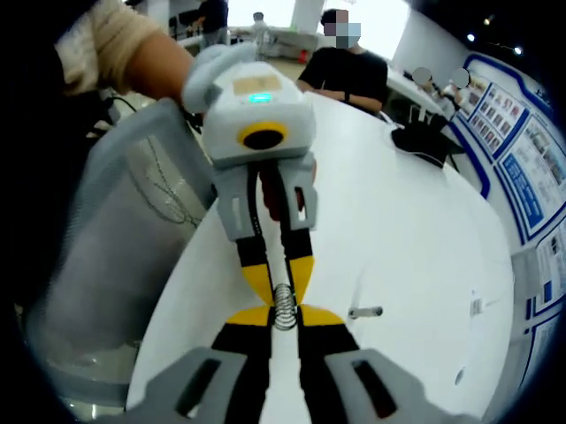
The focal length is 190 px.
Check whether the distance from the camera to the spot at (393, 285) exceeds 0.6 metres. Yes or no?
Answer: No.
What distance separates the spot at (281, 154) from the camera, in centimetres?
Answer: About 13.8 centimetres.
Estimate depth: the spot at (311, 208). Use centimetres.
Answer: About 14.9 centimetres.
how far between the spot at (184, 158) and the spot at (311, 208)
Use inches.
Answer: About 6.9 inches.
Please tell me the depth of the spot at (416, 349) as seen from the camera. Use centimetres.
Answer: About 18.5 centimetres.
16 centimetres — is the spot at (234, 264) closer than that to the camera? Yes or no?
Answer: No.
